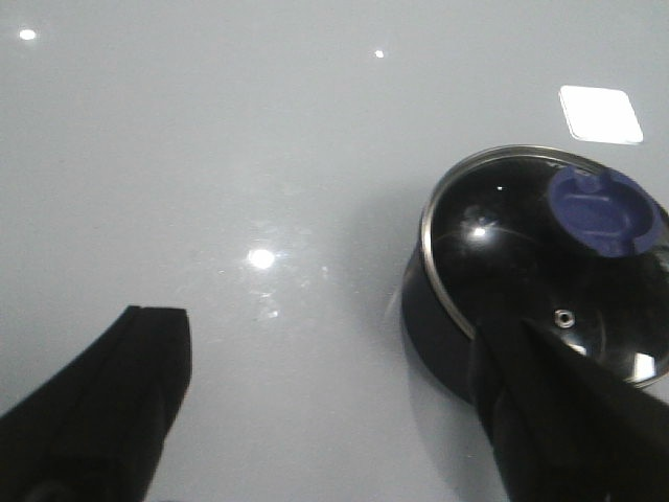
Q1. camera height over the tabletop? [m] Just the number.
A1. 0.351

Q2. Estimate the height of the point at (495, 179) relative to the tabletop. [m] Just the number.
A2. 0.088

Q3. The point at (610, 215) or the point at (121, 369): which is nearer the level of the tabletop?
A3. point at (610, 215)

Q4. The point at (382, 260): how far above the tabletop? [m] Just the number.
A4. 0.000

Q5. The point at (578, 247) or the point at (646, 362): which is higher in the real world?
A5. point at (578, 247)

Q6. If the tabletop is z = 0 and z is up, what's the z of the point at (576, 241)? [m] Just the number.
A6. 0.136

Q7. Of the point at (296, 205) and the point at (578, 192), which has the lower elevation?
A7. point at (296, 205)

